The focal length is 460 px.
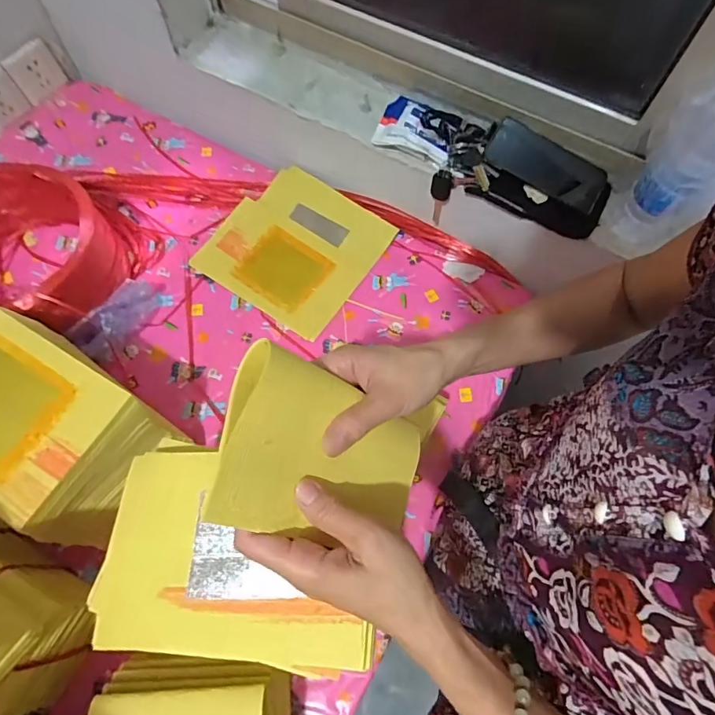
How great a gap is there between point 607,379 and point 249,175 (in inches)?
30.03

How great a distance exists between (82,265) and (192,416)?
0.27m

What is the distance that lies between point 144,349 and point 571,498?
63.4cm

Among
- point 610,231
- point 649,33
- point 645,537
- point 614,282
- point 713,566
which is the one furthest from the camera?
point 649,33

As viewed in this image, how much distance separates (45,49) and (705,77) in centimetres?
107.8

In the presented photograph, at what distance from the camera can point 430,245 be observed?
0.76m

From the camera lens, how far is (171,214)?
2.674 feet

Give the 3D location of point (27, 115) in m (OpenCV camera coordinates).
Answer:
(-0.615, -0.454, 0.890)

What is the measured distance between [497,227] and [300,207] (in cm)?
33.7

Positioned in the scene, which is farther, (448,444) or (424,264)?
(424,264)

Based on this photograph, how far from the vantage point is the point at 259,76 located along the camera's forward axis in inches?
29.33

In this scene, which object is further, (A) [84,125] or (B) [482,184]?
(A) [84,125]

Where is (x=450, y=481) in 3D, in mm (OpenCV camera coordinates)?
(108, 141, 522)

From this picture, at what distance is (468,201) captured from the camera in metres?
0.67

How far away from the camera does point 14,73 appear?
2.833ft

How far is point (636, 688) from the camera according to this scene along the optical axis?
20.4 centimetres

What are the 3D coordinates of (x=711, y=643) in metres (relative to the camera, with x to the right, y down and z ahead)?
(0.142, 0.114, 0.177)

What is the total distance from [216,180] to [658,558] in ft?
2.79

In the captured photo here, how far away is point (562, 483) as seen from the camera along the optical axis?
0.31 metres

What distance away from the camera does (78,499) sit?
518mm

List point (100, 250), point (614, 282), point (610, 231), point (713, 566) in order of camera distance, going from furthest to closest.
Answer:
point (100, 250)
point (610, 231)
point (614, 282)
point (713, 566)

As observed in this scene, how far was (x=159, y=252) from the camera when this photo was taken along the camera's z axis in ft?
2.56

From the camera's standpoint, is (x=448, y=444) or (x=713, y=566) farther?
(x=448, y=444)
